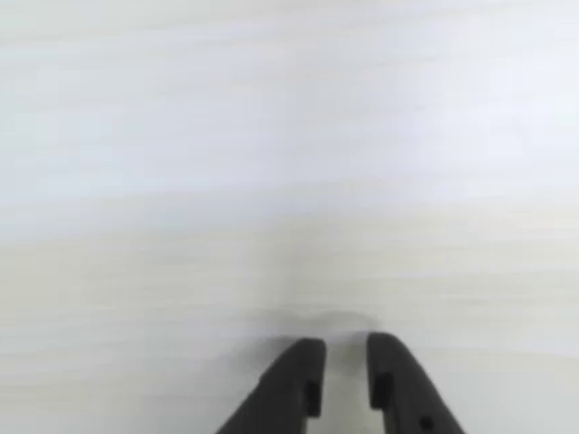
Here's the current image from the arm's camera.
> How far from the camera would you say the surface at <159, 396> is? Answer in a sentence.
The image puts the surface at <159, 396> at a depth of 132 mm.
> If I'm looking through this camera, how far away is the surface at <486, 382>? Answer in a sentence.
Relative to the camera, the surface at <486, 382> sits at a depth of 125 mm.
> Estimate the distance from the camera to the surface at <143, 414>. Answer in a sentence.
The camera sees the surface at <143, 414> at a depth of 132 mm.
